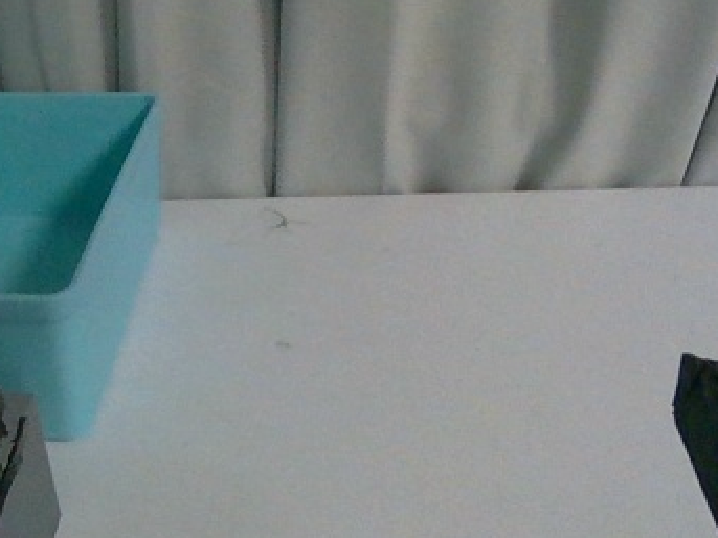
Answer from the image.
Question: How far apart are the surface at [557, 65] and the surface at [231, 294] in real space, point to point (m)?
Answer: 0.286 m.

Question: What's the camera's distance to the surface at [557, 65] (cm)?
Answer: 61.1 cm.

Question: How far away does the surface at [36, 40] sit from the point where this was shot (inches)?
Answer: 21.1 in.

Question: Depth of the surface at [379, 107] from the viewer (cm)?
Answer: 59.3 cm.

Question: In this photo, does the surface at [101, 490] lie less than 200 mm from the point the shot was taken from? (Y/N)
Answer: N.

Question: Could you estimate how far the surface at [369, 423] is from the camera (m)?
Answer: 0.458 m.

